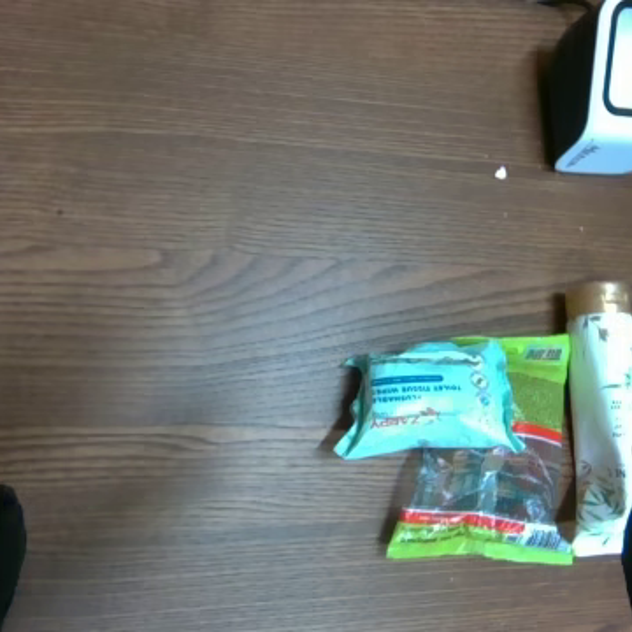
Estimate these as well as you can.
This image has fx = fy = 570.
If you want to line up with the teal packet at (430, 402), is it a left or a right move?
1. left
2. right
2.
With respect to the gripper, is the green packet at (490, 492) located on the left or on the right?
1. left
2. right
2.
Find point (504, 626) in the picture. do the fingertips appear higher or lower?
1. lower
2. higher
2.
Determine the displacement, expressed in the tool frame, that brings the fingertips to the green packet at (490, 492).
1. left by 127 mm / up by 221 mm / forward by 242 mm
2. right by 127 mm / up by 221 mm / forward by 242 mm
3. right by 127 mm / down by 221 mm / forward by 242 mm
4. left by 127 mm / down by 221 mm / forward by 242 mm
3.
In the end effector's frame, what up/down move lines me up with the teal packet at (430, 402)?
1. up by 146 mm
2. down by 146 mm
2.
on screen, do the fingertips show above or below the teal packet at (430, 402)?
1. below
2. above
1.
